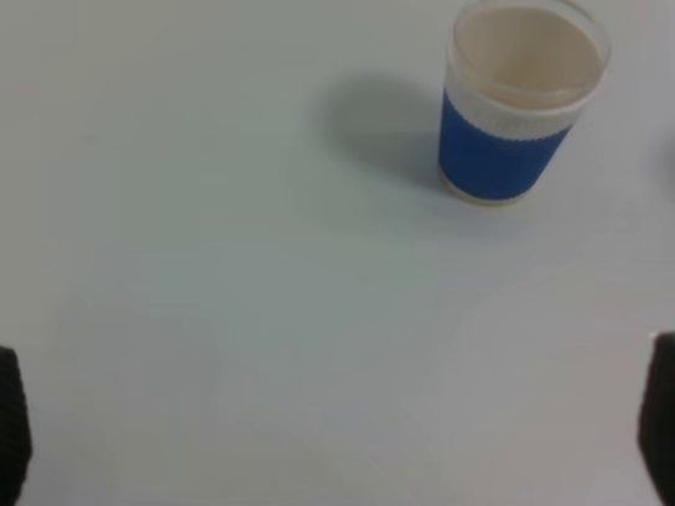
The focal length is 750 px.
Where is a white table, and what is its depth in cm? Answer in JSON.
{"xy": [192, 231], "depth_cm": 38.6}
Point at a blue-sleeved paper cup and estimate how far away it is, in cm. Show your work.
Position in the image: (517, 108)
Endpoints: (446, 61), (571, 127)
Size in pixels = sqrt((571 - 446)^2 + (127 - 61)^2) = 141 px
Real size ≈ 6.2 cm
Depth = focal length * real size / size in pixels = 750 * 6.2 / 141 = 33.0 cm
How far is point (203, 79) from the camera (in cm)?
45.3
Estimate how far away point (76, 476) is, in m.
0.306
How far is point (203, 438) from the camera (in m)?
0.318
